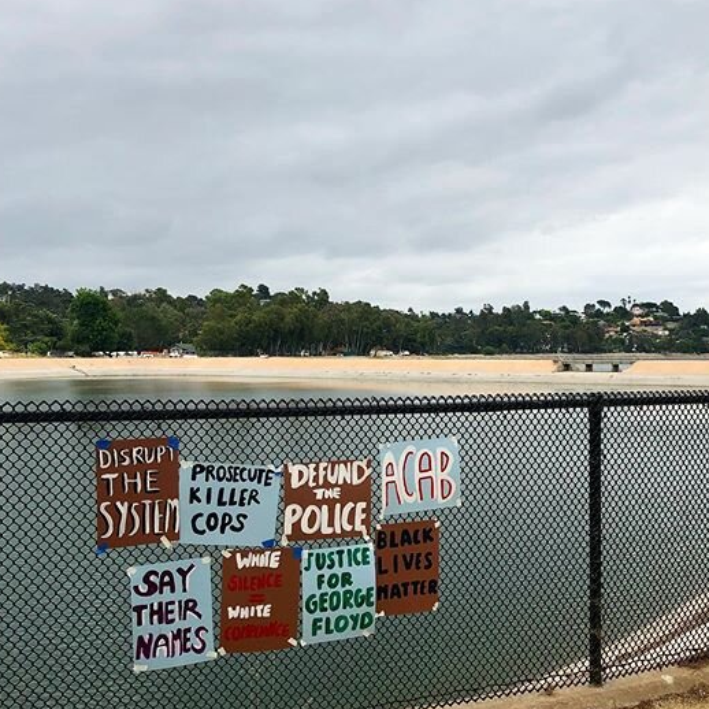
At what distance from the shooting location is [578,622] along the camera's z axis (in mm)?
8778

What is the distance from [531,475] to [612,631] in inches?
273

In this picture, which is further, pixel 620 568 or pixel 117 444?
pixel 620 568

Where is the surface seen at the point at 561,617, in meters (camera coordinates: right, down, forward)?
(2.17, 2.76, 9.01)

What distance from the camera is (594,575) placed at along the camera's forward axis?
17.8 feet

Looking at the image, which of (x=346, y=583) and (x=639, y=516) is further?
(x=639, y=516)

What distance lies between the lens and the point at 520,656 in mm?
8073

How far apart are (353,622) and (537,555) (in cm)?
716

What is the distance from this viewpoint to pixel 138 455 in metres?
4.53

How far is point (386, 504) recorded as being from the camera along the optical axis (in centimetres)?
503

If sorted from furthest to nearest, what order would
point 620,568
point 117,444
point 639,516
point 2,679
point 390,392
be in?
1. point 390,392
2. point 639,516
3. point 620,568
4. point 2,679
5. point 117,444

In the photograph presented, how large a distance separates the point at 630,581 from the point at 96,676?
249 inches

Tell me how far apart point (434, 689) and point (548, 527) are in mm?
5651

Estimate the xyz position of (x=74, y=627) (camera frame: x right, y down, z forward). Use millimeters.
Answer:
(-2837, 2772, 8850)

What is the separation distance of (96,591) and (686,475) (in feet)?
42.0

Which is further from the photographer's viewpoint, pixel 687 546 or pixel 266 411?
pixel 687 546

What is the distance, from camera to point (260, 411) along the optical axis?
4674mm

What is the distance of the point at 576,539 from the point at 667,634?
469 cm

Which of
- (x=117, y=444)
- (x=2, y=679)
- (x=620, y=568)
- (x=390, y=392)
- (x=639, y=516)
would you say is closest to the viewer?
(x=117, y=444)

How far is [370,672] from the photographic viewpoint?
308 inches

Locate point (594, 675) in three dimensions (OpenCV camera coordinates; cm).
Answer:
(149, 200, 534)

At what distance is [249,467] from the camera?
4.69m

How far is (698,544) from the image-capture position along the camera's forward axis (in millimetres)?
11948
